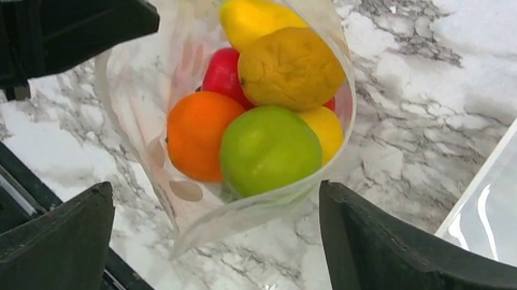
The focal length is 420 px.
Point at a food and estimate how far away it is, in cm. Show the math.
Location: (199, 120)
Endpoints: (185, 174), (213, 92)
Apparent span = sqrt((213 - 185)^2 + (174 - 92)^2) = 87 px
Actual span ≈ 6.7 cm
Depth = focal length * actual span / apparent span = 420 * 6.7 / 87 = 32.3 cm
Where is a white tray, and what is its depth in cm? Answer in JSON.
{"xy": [514, 215], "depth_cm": 37.1}
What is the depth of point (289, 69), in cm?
28.9
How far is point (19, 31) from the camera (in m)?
0.183
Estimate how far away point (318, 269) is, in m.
0.419
